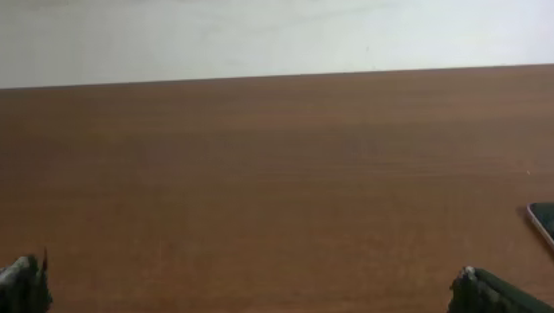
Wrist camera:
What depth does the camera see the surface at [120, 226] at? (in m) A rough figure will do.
About 0.36 m
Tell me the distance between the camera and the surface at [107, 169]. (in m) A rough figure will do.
About 0.43 m
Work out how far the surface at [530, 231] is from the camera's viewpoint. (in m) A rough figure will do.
About 0.35 m
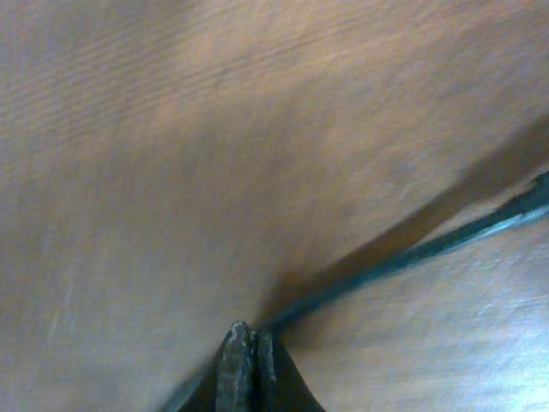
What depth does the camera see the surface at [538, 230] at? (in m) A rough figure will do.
About 0.09 m
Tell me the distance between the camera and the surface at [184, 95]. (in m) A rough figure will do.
About 0.10 m
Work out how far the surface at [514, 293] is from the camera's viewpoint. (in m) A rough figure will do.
About 0.09 m
